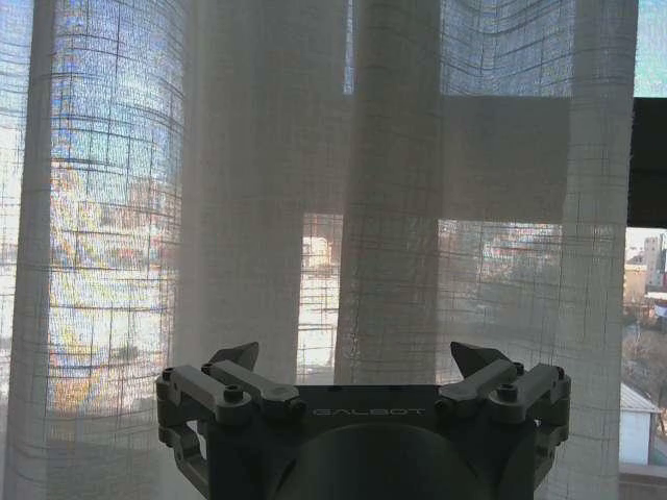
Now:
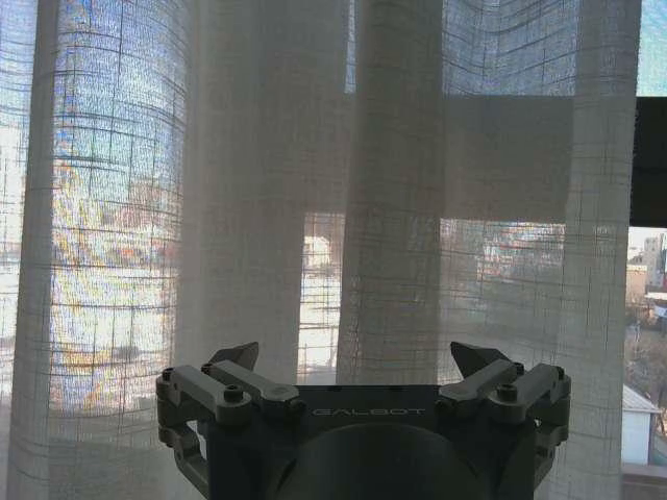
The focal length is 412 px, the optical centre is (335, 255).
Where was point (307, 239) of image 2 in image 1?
[306, 240]
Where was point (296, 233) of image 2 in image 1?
[295, 234]
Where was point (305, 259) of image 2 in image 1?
[304, 261]
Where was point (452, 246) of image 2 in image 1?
[451, 247]
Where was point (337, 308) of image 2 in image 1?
[335, 310]
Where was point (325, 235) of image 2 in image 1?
[324, 237]
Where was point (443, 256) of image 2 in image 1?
[439, 256]
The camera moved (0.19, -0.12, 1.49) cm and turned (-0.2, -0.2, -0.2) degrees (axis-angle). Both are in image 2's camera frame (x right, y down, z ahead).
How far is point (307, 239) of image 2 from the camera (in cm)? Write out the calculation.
In image 1: (306, 240)
Lens distortion: small
Corrected for the turn = (306, 240) rotated by (0.2, 0.2, 0.2) degrees = (307, 238)
Disparity in y = 238 - 239 = -1 px, too small to triangulate
Estimated depth ≈ 32.3 cm
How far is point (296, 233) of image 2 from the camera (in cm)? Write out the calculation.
In image 1: (295, 234)
Lens distortion: small
Corrected for the turn = (295, 234) rotated by (0.2, 0.2, 0.2) degrees = (297, 232)
Disparity in x = 297 - 296 = 1 px, too small to triangulate
Estimated depth ≈ 32.2 cm
